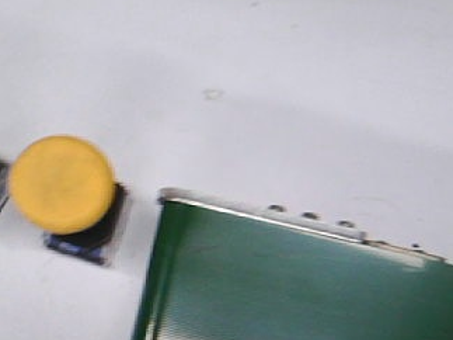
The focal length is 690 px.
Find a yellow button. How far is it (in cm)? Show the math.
Pixel: (61, 180)
Edges: (27, 147), (99, 219)
Size in pixels = sqrt((99 - 27)**2 + (219 - 147)**2) = 102 px
Actual size ~ 3.8 cm
Distance = focal length * actual size / size in pixels = 690 * 3.8 / 102 = 25.7 cm
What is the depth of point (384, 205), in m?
0.34
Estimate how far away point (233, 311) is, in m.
0.26
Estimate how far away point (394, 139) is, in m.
0.35
